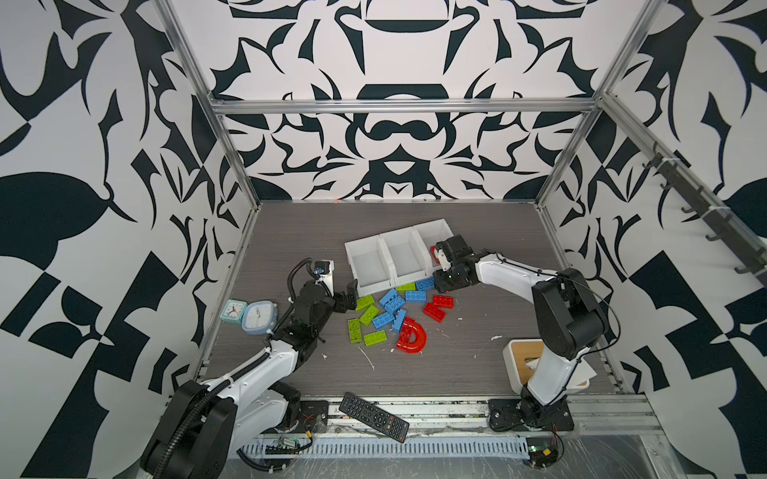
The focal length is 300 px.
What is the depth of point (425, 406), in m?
0.78
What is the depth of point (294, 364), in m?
0.61
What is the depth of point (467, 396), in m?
0.79
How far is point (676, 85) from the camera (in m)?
0.71
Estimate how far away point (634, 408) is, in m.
0.79
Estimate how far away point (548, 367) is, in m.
0.59
